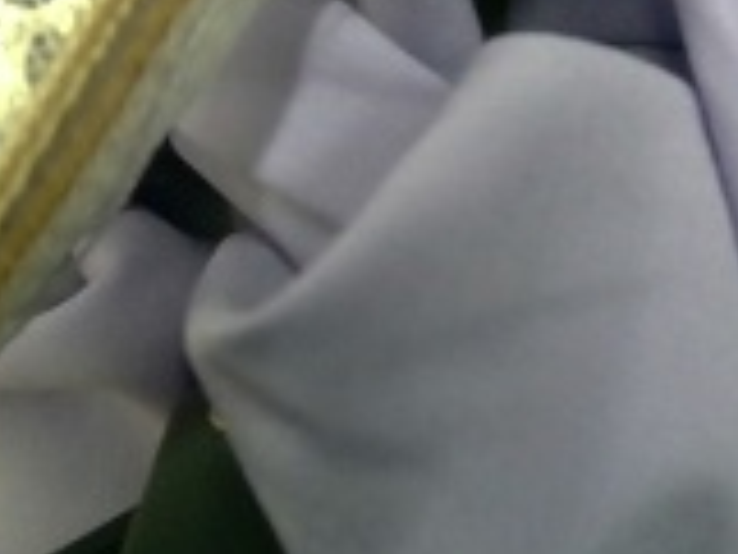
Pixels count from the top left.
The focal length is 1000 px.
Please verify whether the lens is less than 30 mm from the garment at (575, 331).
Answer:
nope
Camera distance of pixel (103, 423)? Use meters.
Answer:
0.092 m
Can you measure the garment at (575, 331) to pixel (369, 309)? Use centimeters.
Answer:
1.2 cm
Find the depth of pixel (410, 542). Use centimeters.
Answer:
6.4 cm
